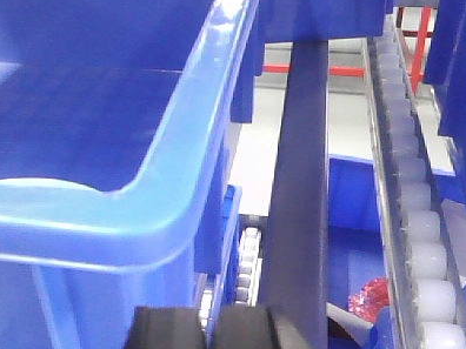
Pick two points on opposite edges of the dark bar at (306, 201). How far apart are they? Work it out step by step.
Real size ≈ 3.7 cm
Edge pixels: (271, 201), (328, 201)
Size in pixels = 328 − 271 = 57 px
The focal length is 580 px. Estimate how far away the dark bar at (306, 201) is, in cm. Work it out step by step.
Distance from the camera = focal length × real size / size in pixels = 580 × 3.7 / 57 = 37.6 cm
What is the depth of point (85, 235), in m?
0.15
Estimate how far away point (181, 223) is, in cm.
15.2
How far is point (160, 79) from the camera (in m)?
0.60
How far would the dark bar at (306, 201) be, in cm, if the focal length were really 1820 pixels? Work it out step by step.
Distance from the camera = focal length × real size / size in pixels = 1820 × 3.7 / 57 = 118.1 cm
